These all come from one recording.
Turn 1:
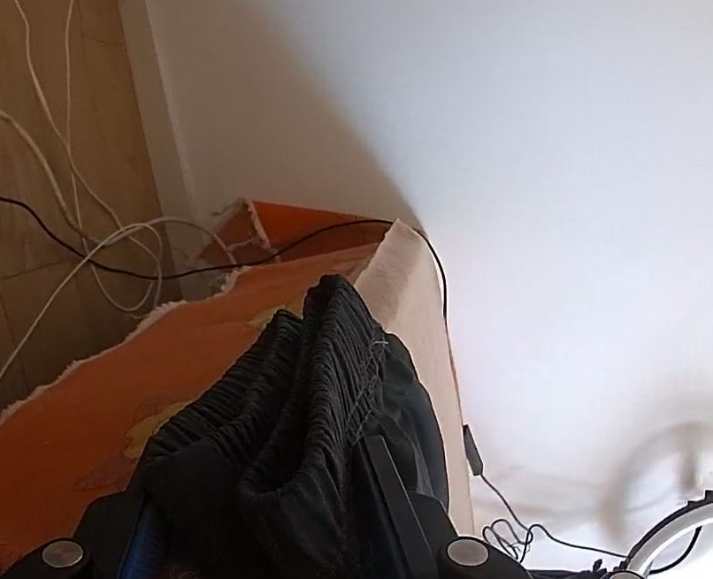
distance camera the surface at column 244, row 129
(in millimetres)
681
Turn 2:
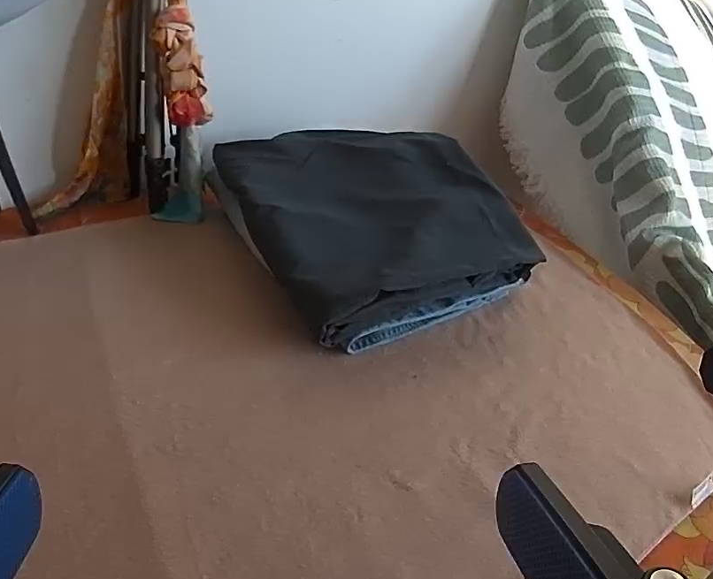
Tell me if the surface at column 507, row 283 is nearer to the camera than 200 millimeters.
no
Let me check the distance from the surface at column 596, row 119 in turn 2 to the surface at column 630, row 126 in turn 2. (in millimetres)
53
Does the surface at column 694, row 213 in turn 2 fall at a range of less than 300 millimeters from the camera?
no
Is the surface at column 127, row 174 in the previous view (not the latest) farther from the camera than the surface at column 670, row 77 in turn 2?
no
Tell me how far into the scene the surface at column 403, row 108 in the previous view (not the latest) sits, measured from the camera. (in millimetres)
632
